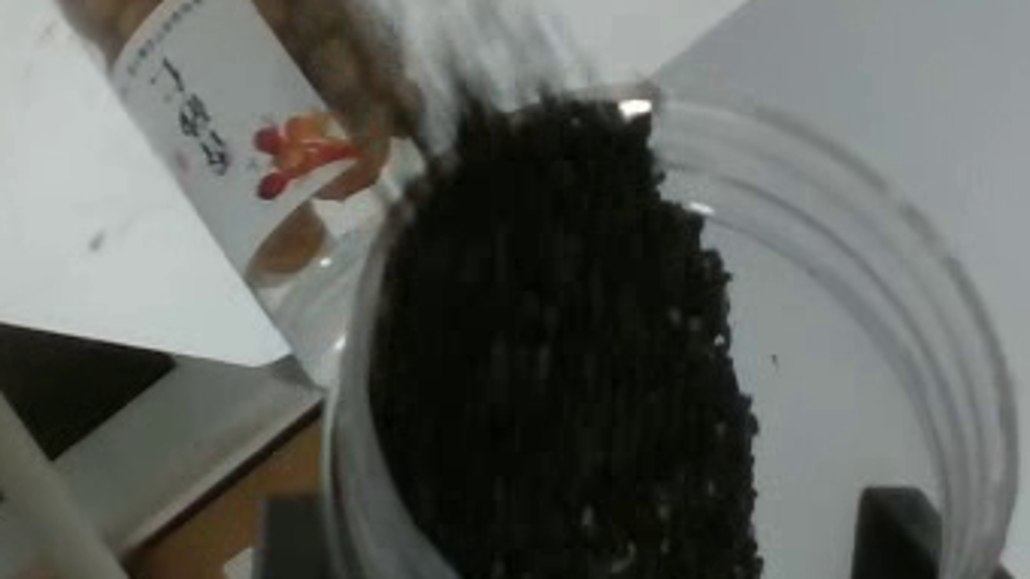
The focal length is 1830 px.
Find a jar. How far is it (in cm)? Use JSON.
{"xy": [255, 80], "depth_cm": 40.7}
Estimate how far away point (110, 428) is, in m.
1.263
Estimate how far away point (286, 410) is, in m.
1.330
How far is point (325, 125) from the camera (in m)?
0.404
